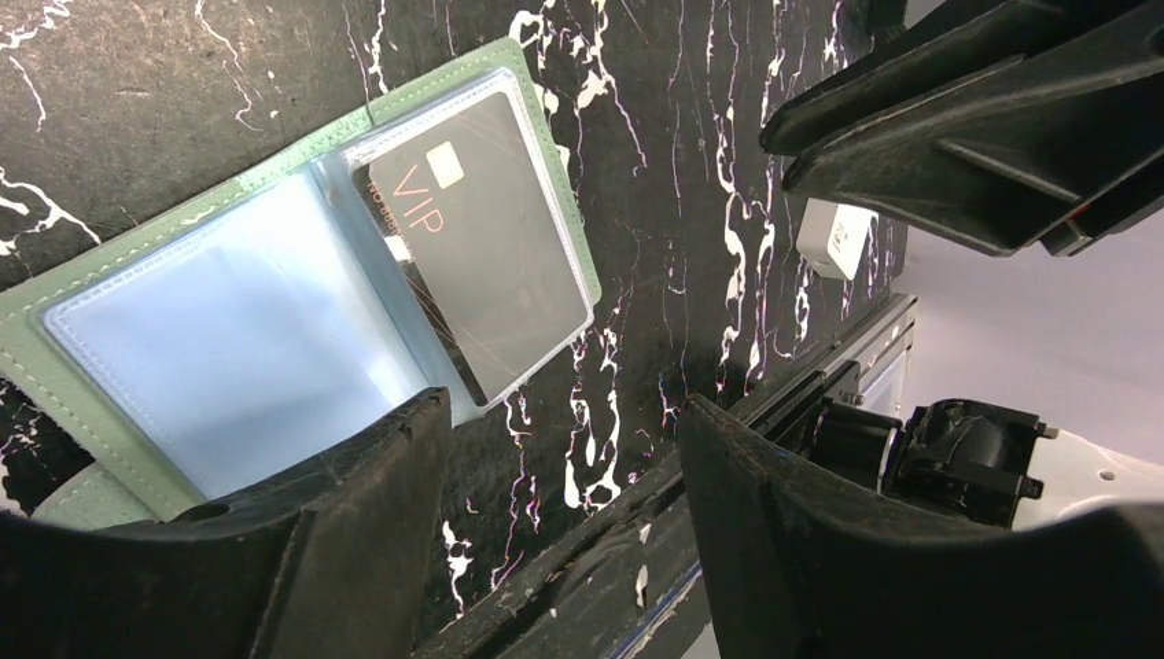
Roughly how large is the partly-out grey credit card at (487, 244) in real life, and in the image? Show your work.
Real span ≈ 8.8 cm
Opposite edges: (421, 115), (545, 357)
Span in the image = sqrt((545 - 421)^2 + (357 - 115)^2) = 272 px
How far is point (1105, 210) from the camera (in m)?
0.169
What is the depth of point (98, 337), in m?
0.121
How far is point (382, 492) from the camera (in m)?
0.097
